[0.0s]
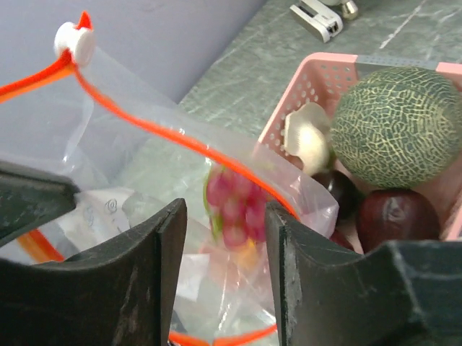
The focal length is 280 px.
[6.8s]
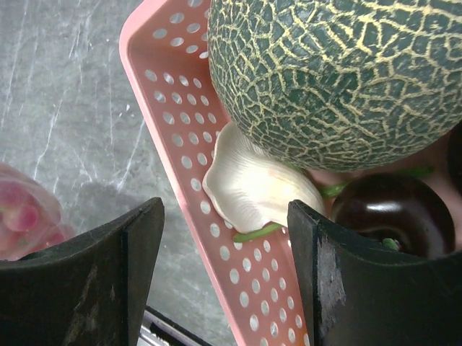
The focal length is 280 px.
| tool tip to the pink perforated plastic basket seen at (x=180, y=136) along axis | 5 centimeters |
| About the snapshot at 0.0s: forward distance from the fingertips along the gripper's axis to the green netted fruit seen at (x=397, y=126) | 9 centimeters |
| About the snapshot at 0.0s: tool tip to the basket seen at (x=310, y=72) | 27 centimeters |
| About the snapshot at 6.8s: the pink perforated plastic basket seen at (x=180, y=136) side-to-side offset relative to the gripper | 3 centimeters to the left |
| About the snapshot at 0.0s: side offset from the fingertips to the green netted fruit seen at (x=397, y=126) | 13 centimeters to the right |
